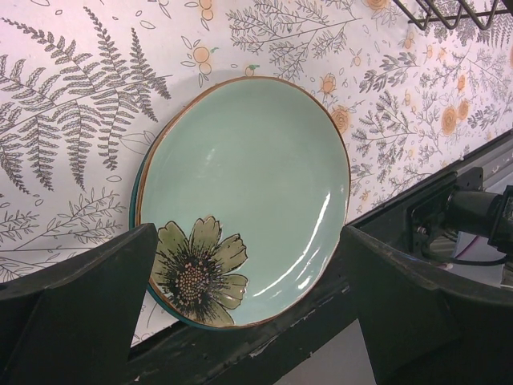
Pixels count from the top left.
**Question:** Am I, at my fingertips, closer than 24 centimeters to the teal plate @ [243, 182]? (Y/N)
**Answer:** Y

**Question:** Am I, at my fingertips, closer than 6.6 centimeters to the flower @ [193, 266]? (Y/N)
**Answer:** N

